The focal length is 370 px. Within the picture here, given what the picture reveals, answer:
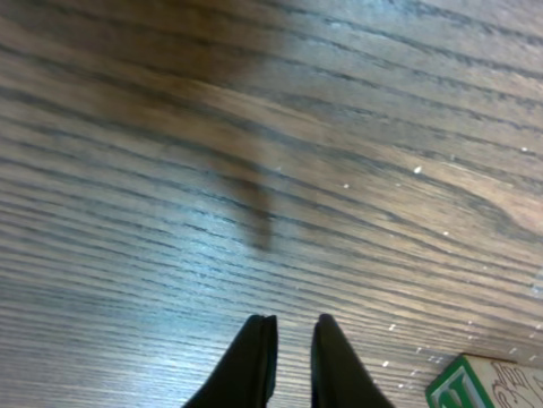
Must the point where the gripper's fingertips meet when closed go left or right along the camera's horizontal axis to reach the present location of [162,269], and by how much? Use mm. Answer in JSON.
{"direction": "left", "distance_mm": 34}

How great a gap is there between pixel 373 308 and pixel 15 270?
11.2cm

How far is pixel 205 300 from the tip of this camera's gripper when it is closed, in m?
0.03

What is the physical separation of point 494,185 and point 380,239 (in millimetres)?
35

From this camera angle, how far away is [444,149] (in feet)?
0.31

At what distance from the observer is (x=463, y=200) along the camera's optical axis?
0.10 metres

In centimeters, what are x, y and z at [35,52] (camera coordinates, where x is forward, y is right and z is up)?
(7.6, -4.8, 3.1)

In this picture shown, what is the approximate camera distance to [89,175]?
9.2 cm

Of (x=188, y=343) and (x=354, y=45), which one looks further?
(x=188, y=343)

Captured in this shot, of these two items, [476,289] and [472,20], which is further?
[476,289]

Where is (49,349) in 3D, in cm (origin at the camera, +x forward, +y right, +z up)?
(12.5, -7.5, -4.9)

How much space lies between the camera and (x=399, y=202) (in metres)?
0.10

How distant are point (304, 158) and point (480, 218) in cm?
5.8

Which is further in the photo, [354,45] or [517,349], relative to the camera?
[517,349]

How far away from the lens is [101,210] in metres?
0.10

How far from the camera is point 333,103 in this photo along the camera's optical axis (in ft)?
0.28

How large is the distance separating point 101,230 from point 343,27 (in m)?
0.08

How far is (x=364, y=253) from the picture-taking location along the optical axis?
0.365 feet

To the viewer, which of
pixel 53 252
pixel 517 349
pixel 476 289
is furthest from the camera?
pixel 517 349

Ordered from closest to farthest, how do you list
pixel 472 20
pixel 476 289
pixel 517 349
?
pixel 472 20 < pixel 476 289 < pixel 517 349

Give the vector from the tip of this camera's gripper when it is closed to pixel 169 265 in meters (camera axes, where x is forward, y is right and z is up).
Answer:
(0.014, -0.032, 0.016)

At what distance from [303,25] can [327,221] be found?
0.168ft

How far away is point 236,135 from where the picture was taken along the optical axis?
0.09 metres

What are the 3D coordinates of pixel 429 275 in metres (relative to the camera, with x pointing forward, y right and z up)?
(0.119, 0.052, -0.024)

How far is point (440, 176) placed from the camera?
0.10 metres

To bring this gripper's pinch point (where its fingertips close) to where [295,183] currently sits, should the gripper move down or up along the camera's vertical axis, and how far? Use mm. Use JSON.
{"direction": "up", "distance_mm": 39}
